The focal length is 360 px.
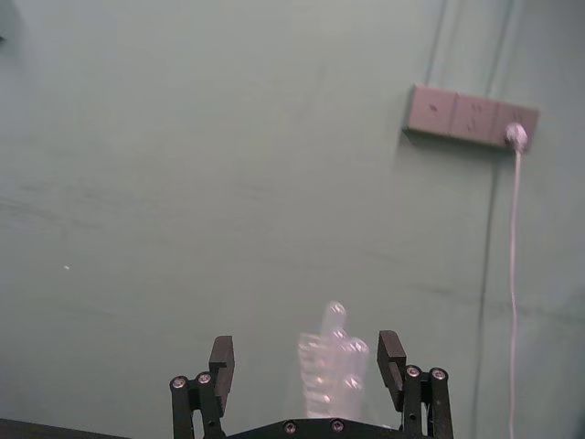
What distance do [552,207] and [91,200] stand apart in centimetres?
95.9

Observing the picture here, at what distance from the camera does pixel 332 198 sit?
740 millimetres

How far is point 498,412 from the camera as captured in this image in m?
0.810

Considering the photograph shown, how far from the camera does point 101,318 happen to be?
76.0cm

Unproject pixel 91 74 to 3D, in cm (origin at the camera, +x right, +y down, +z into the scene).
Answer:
(-39.2, -28.8, 70.2)

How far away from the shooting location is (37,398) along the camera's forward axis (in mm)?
778

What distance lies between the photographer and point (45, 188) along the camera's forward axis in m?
0.725

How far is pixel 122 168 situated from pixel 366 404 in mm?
729

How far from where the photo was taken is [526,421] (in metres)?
0.813

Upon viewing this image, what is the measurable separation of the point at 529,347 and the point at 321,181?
1.930ft

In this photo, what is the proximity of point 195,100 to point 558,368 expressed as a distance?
3.195 feet

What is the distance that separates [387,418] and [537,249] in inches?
19.45

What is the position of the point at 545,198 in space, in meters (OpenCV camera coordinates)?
(0.535, -0.048, 0.751)

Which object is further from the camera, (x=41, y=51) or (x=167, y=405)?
(x=167, y=405)

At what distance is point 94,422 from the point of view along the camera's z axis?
2.599 feet

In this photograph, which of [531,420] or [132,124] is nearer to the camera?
[132,124]

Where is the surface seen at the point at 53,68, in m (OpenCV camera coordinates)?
(-0.466, -0.300, 0.700)

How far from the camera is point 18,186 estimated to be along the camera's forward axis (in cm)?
72.3

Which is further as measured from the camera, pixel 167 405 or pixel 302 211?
pixel 167 405

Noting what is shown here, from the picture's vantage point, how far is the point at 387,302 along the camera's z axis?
30.09 inches

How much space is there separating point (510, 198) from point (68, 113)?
36.28 inches
